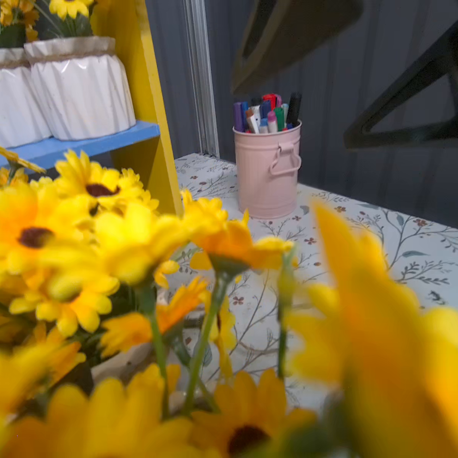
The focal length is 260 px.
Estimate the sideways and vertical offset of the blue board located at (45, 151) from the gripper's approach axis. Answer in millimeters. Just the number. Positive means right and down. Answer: -159, -40
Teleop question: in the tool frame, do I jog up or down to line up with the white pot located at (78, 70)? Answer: up
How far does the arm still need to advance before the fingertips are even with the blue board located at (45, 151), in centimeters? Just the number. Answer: 18.0
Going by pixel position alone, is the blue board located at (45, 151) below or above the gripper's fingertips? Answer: above
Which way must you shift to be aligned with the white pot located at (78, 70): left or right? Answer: left
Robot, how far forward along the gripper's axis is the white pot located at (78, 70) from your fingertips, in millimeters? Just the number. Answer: 210
